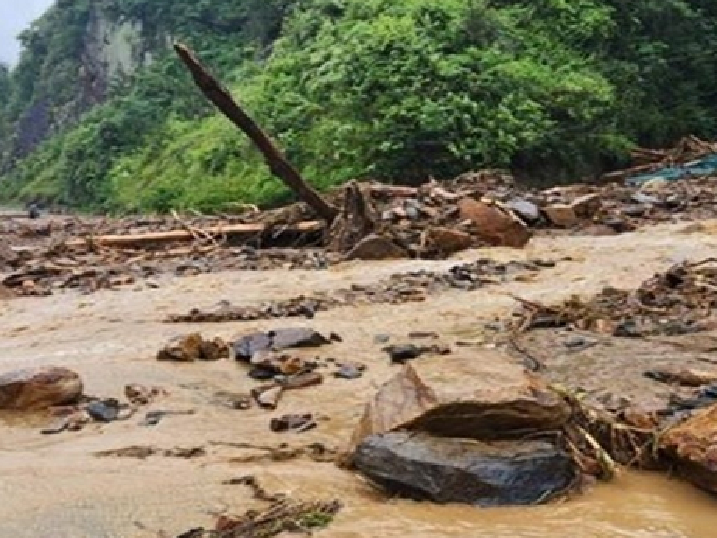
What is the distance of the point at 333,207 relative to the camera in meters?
12.9

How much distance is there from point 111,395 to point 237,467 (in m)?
1.80

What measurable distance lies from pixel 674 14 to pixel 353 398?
2423 centimetres

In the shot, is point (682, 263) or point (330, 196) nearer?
point (682, 263)

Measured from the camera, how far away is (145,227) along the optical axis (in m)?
17.5

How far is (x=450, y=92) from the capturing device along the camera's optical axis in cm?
1851

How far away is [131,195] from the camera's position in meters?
30.3

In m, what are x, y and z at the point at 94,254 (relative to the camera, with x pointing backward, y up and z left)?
(-13.80, 0.27, 4.80)

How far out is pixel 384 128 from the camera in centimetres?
1821

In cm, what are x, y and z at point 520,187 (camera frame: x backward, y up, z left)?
(-1896, 197, -388)

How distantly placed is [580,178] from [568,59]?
11.7 ft

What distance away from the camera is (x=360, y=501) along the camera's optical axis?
3.33 m

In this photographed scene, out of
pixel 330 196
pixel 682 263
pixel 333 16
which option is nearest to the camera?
pixel 682 263

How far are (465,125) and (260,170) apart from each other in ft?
21.8

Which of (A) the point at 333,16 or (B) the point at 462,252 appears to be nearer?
(B) the point at 462,252

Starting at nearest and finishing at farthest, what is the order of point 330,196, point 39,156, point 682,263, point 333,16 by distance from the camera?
point 682,263 < point 330,196 < point 333,16 < point 39,156

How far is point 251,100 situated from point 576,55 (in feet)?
30.9

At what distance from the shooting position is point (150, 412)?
4850 mm

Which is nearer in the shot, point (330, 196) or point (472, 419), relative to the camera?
point (472, 419)

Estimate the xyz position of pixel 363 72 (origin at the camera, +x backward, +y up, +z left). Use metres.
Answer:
(-19.15, 4.84, -0.10)

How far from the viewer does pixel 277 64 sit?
23.4 meters

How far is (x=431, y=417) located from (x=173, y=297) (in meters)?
6.24

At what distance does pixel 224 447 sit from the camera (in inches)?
164
